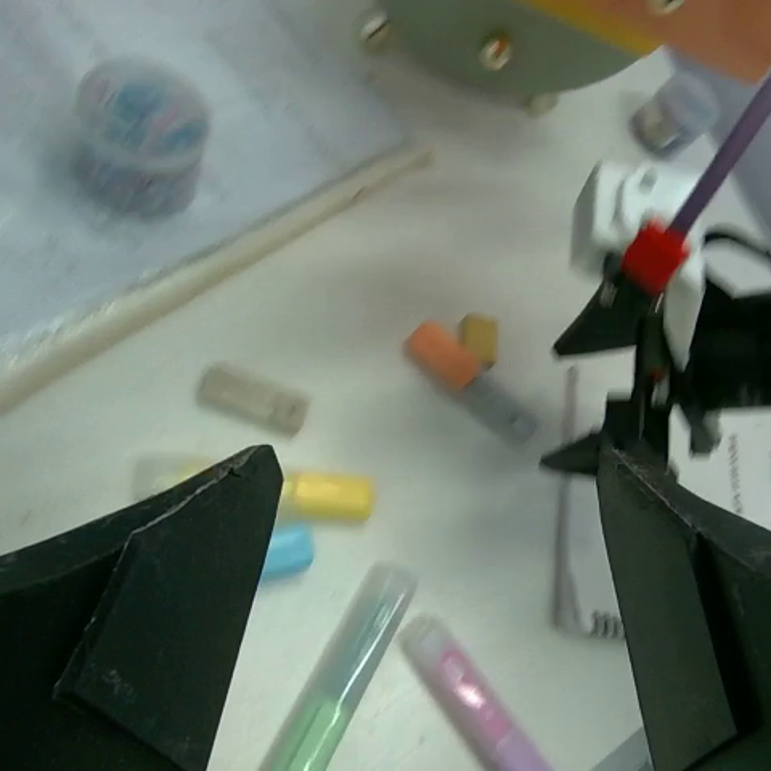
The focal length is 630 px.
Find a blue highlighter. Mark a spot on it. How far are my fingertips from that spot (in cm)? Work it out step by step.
Where the fingertips would meet: at (435, 462), depth ≈ 14.9 cm
Blue highlighter: at (289, 550), depth ≈ 30.7 cm
Ahead = object depth - fingertip depth = 30.7 - 14.9 = 15.8 cm
Right of the fingertips ≈ -7.7 cm
Down from the fingertips ≈ 6.0 cm
Distance = √(ahead² + right² + down²) = √(15.8² + (-7.7)² + 6.0²) = 18.6 cm
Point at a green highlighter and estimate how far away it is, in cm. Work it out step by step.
Position in the image: (315, 726)
Opposite edges: (319, 663), (366, 688)
Apparent size = √((366 - 319)² + (688 - 663)²) = 53 px
True size ≈ 2.6 cm
Distance from the camera = focal length × true size / apparent size = 630 × 2.6 / 53 = 30.9 cm
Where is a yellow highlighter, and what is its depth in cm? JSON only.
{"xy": [315, 497], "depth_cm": 32.3}
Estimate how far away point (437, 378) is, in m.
0.397
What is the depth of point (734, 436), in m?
0.512
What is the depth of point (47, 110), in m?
0.327
